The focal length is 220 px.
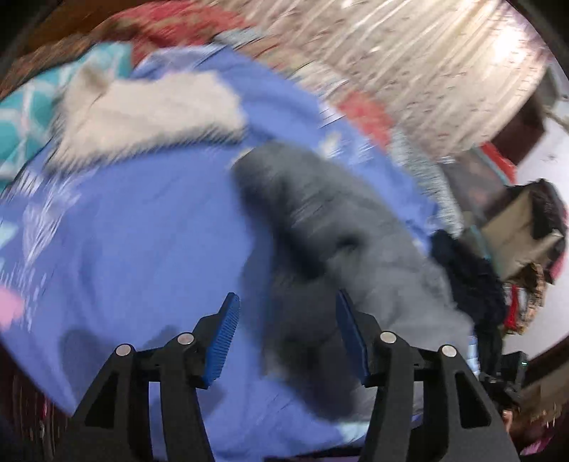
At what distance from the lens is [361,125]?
619 millimetres

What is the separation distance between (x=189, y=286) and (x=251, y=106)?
48.7 cm

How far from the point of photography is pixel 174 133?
1.035ft

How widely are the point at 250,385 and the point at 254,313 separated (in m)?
0.082

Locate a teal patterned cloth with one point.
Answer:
[21,117]

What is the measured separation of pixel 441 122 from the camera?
1071 mm

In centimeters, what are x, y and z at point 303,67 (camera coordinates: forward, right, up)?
(53.4, 6.0, 55.4)

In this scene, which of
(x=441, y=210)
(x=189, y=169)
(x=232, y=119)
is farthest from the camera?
(x=441, y=210)

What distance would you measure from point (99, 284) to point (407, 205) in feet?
2.727

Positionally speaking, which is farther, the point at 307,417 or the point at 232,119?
the point at 232,119

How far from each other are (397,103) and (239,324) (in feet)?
4.946

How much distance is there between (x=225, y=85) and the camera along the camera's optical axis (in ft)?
1.496

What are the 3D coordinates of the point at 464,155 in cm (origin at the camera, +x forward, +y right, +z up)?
(114.7, 136.7, 65.2)

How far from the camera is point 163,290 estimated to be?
0.657 feet

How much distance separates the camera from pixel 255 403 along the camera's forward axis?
173mm

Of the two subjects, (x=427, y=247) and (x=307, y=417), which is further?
(x=427, y=247)

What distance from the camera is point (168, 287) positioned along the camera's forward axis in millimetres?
205

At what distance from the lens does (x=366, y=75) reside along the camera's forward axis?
0.961m
